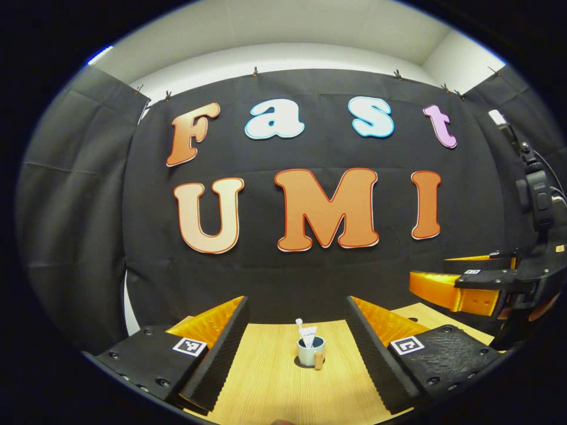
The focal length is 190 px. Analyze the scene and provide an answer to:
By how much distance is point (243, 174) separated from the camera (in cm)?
71.3

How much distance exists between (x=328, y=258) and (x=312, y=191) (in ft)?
0.94

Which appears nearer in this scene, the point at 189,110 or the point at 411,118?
the point at 411,118

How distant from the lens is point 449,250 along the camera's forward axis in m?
0.62

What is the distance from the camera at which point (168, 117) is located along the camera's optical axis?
796mm

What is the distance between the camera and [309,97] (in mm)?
719

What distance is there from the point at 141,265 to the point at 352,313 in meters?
0.98

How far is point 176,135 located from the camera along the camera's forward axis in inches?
30.57

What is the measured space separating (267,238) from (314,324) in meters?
0.48

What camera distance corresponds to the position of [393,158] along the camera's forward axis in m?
0.65

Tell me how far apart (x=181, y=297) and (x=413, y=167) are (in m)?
1.22

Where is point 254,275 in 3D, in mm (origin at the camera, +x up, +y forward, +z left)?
(-275, 688, 113)

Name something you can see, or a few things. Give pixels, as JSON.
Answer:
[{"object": "white toothpaste tube", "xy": [308, 335]}, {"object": "wooden desktop", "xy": [273, 389]}]

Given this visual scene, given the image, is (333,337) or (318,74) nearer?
(333,337)

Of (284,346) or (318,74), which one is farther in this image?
(318,74)

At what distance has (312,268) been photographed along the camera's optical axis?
672 millimetres

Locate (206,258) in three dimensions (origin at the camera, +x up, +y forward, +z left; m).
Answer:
(-0.212, 0.705, 0.316)

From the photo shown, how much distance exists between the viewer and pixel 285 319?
692mm
